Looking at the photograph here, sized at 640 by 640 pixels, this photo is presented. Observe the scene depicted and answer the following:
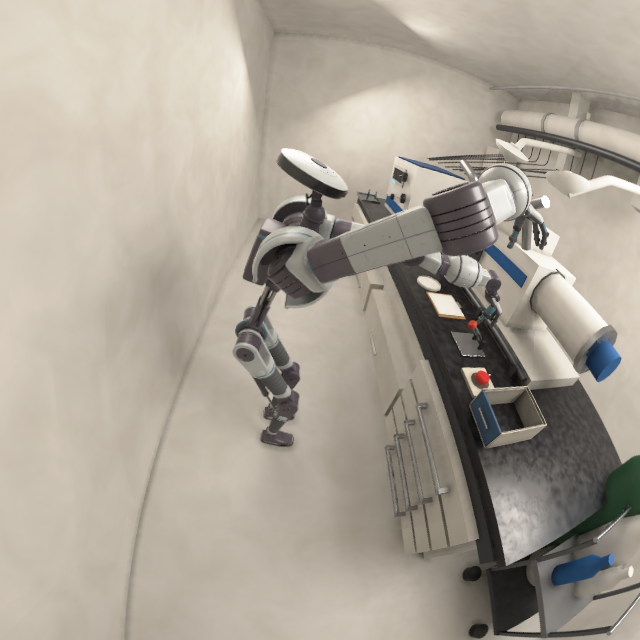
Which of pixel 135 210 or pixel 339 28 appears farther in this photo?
pixel 339 28

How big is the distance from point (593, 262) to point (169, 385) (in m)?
4.77

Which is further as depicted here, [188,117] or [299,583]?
[188,117]

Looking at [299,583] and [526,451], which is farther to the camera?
[299,583]

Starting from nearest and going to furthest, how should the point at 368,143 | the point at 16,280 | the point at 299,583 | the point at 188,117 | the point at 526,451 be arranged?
the point at 16,280 < the point at 526,451 < the point at 299,583 < the point at 188,117 < the point at 368,143

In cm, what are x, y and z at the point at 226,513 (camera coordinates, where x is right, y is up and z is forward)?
(-54.2, -112.2, 124.4)

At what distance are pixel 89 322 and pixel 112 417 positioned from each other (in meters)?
0.49

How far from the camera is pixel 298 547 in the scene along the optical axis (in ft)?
3.77

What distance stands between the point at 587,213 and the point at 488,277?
3.27m

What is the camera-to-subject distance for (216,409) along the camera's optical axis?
178.5 centimetres

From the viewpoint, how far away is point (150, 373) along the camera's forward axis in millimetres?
1425

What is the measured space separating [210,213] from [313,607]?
117.79 inches

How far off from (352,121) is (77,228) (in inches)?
171.12

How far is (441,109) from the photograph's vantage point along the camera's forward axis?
3352mm

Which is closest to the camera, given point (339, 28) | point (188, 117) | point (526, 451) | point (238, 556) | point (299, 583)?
point (526, 451)

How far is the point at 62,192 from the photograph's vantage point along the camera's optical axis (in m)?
0.57

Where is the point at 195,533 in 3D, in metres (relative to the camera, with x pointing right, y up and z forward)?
(-0.707, -1.212, 1.104)

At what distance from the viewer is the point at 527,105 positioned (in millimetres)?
2788

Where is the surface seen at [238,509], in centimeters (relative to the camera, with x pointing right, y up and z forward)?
(-47.5, -110.4, 127.8)

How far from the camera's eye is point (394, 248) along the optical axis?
481 mm

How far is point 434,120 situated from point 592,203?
2867 millimetres

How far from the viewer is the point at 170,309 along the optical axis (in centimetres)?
167.9

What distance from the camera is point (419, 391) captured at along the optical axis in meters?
1.34
